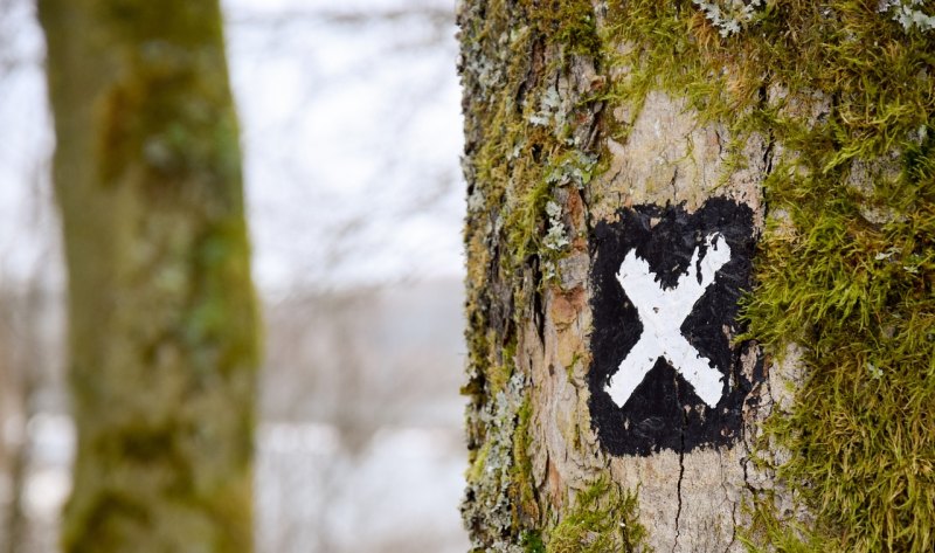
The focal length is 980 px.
| grip width for the trail marker on tree at <671, 326> | 3.7 in |
| the white painted x mark at <667, 324> z-depth | 22.1 in |
| the trail marker on tree at <671, 326> length | 5.5 in |
| distance camera to the trail marker on tree at <671, 326> | 22.1 in |
| physical length of the white painted x mark at <667, 324> | 4.3 in |
